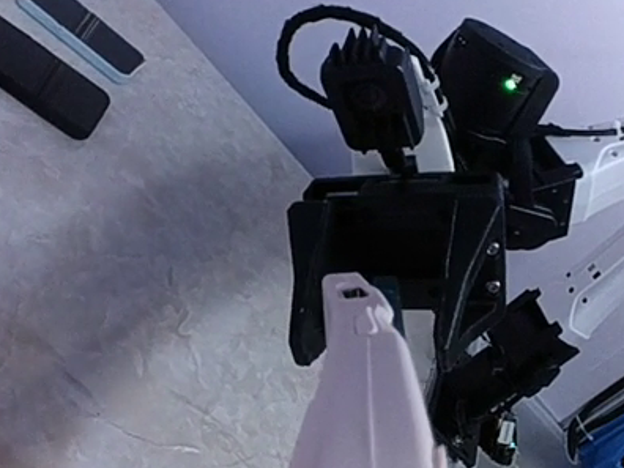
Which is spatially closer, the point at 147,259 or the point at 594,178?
the point at 594,178

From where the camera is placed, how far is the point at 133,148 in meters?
0.474

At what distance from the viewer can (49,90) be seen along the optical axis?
41.5cm

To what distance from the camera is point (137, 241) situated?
403 millimetres

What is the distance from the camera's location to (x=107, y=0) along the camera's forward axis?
62.6cm

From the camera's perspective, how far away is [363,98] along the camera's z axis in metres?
0.225

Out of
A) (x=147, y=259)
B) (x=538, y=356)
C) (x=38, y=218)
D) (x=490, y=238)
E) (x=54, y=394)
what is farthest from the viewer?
(x=538, y=356)

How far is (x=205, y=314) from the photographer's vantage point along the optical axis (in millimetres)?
407

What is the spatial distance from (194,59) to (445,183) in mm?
536

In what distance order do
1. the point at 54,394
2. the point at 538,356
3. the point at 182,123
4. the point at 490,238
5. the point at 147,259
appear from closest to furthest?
the point at 490,238 < the point at 54,394 < the point at 147,259 < the point at 538,356 < the point at 182,123

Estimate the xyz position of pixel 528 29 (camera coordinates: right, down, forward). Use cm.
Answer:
(28.0, -27.0, 65.8)

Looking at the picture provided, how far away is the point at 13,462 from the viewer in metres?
0.229

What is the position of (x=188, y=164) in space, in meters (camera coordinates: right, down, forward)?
(-0.119, -0.066, 0.524)

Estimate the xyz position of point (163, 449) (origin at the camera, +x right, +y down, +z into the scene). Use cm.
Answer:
(-8.8, 12.4, 29.9)

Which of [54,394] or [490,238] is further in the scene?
[54,394]

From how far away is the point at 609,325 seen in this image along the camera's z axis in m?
0.723

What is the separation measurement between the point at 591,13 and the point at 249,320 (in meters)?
0.574

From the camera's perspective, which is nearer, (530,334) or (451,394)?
(530,334)

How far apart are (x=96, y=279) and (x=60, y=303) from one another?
0.127ft

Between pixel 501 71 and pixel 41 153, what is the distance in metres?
0.325

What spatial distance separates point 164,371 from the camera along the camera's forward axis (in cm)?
34.2

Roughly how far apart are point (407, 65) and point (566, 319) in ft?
1.303

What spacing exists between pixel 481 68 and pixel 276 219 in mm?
316
